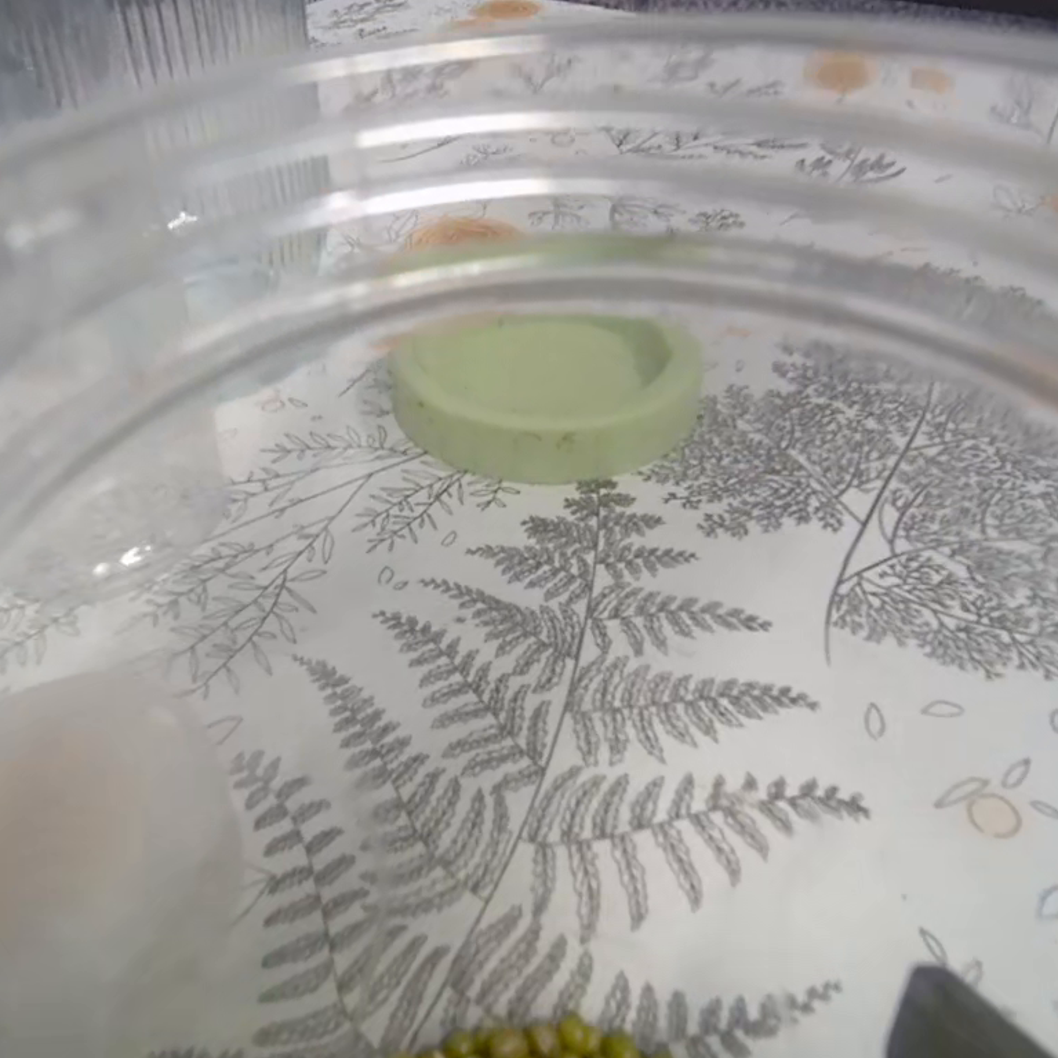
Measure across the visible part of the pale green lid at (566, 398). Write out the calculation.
Real size ~ 7.4 cm
Opposite edges: (393, 398), (700, 398)
Size in pixels = 700 - 393 = 307 px
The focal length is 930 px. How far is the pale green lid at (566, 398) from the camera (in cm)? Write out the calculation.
Distance = focal length * real size / size in pixels = 930 * 7.4 / 307 = 22.4 cm
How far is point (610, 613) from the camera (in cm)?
18.7
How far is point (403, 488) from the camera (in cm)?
21.8
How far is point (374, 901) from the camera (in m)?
0.143
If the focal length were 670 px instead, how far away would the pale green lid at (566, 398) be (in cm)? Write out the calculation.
Distance = focal length * real size / size in pixels = 670 * 7.4 / 307 = 16.1 cm
